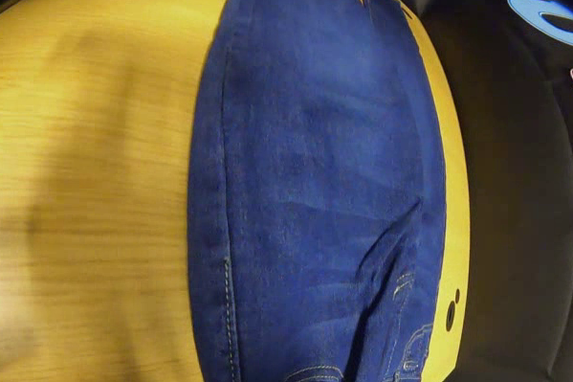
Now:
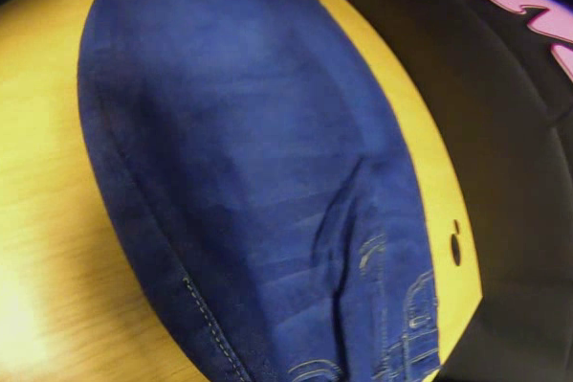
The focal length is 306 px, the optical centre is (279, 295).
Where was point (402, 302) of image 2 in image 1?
[405, 342]
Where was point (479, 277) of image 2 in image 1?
[459, 348]
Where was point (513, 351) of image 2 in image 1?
out of view
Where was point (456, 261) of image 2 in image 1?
[448, 327]
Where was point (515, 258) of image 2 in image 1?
[496, 337]
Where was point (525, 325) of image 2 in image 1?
out of view
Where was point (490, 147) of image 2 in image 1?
[509, 231]
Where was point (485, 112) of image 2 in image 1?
[517, 198]
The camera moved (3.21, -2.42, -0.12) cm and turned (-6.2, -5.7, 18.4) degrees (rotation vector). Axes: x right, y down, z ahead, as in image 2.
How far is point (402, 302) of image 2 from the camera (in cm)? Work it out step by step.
In image 1: (405, 342)
Lens distortion: too large to triangulate
Depth by eye ≈ 23.0 cm
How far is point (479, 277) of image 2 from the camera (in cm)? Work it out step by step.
In image 1: (459, 348)
Lens distortion: too large to triangulate
Depth by eye ≈ 48.5 cm
